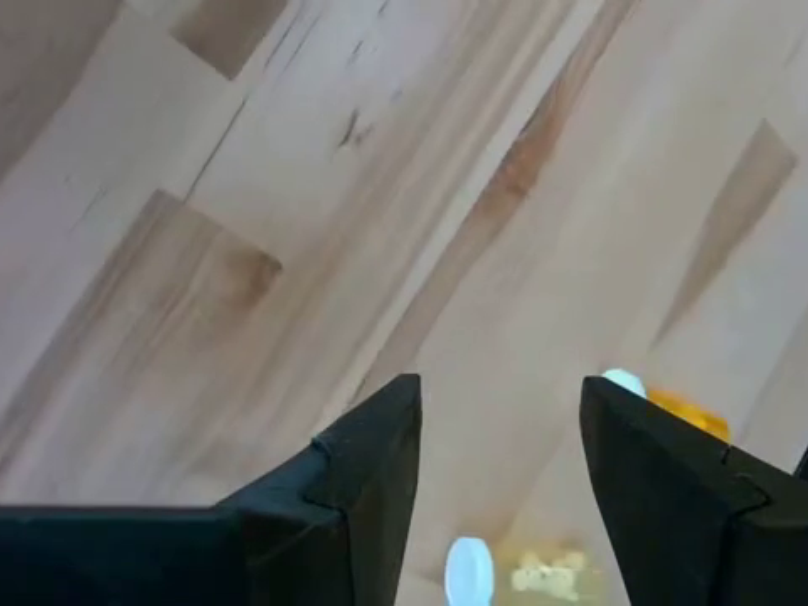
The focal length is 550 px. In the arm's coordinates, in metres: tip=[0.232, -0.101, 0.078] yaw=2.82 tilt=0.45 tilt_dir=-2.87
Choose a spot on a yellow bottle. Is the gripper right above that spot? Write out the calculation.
Yellow bottle: at (507, 571)
Spot straight below the gripper: (392, 335)
Error right in the picture ≈ 0.048 m
Error up in the picture ≈ -0.104 m
Picture right, in the arm's axes = (cos(yaw), sin(yaw)) = (cos(2.82), sin(2.82)) = (-0.949, 0.316)
Picture up, in the arm's axes = (-sin(yaw), cos(yaw)) = (-0.316, -0.949)
Move = error right · picture right + error up · picture up = 0.048 · (-0.949, 0.316) + (-0.104) · (-0.316, -0.949) = (-0.013, 0.114) m
Goal = tip + move = (0.232, -0.101) + (-0.013, 0.114) = (0.219, 0.013) m
Distance to move = √((-0.013)² + 0.114²) = 0.115 m
Lined up (within 0.02 m)? 0.115 ≥ 0.02, so no
